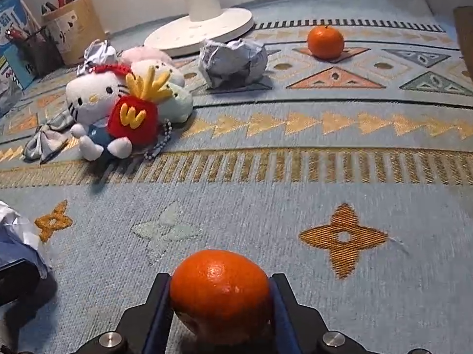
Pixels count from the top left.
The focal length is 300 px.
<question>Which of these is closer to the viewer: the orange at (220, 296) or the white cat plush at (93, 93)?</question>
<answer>It looks like the orange is nearer.</answer>
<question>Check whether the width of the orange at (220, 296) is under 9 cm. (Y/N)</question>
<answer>Y</answer>
